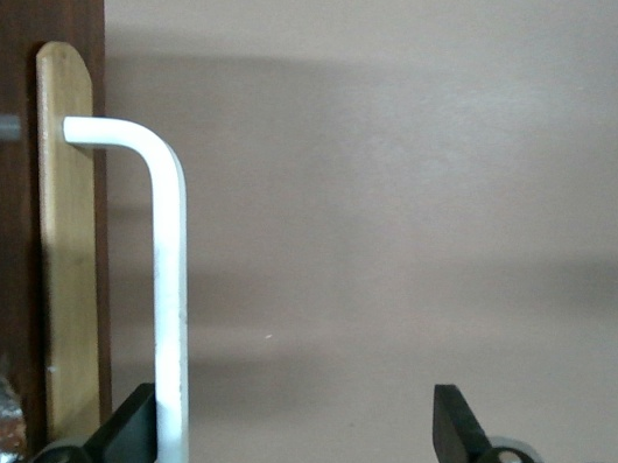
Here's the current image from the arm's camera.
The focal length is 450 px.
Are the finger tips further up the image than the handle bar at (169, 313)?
no
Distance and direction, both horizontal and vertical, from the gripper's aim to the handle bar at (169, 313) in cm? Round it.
4cm left / 5cm up
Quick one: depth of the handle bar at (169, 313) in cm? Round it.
around 13cm
